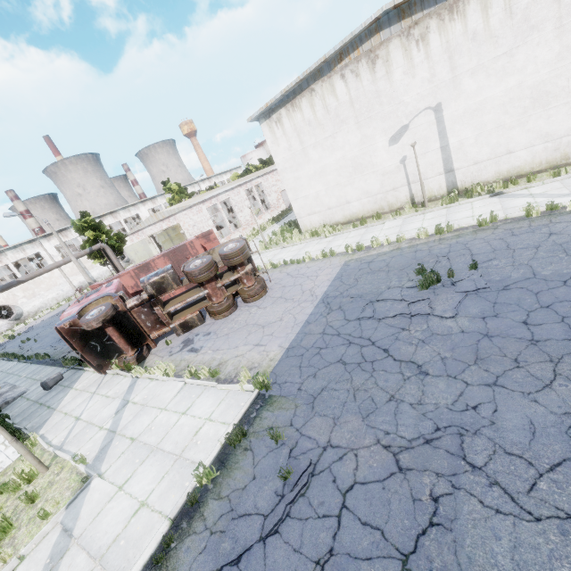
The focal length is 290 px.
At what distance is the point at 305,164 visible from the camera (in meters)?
17.9

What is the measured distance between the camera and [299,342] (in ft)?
28.7

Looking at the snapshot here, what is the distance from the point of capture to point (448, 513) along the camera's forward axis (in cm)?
378

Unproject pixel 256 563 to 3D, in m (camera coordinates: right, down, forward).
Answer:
(-0.42, 4.02, 4.13)

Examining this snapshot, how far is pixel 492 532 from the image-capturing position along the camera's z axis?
346cm

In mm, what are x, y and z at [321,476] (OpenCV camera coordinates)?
(615, 3257, 4859)

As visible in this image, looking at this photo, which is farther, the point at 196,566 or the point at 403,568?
the point at 196,566

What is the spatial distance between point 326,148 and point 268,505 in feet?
55.9

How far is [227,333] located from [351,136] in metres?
12.7

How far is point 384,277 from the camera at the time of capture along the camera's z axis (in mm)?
10148

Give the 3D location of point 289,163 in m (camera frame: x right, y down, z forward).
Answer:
(0.26, -7.80, 18.30)

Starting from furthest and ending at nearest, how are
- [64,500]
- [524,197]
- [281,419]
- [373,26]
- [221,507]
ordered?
[373,26], [524,197], [64,500], [281,419], [221,507]

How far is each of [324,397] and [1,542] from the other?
7.91 meters

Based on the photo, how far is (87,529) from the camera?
5.79 meters

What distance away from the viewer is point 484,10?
1140 cm

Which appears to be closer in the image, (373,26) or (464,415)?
(464,415)

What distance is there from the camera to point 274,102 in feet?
53.9

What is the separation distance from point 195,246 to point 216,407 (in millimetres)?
11885

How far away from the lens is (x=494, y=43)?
1172 cm

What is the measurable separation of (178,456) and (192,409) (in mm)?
1411

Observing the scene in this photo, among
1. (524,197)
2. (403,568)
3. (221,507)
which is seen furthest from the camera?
(524,197)

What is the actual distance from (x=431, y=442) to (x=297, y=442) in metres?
2.42

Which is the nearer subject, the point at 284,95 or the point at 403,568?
the point at 403,568
